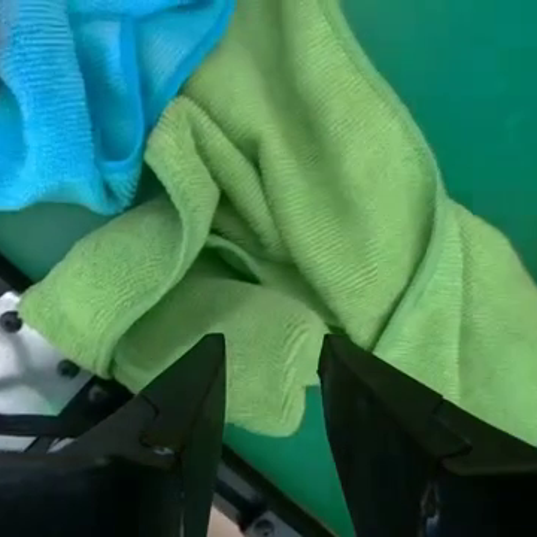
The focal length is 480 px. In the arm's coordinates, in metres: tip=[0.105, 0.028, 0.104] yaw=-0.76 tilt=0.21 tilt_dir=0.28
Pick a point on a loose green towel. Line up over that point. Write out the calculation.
Loose green towel: pixel (331, 255)
Going straight down, the gripper lands at: (222, 294)
Error right in the picture ≈ 0.043 m
Error up in the picture ≈ 0.013 m
Picture right, in the arm's axes = (cos(yaw), sin(yaw)) = (cos(-0.76), sin(-0.76)) = (0.725, -0.689)
Picture up, in the arm's axes = (-sin(yaw), cos(yaw)) = (0.689, 0.725)
Move = error right · picture right + error up · picture up = 0.043 · (0.725, -0.689) + 0.013 · (0.689, 0.725) = (0.040, -0.020) m
Target = tip + move = (0.105, 0.028) + (0.040, -0.020) = (0.145, 0.008) m
Length of the move = √(0.040² + (-0.020)²) = 0.045 m
Already lined up (within 0.02 m)? 0.045 ≥ 0.02, so no
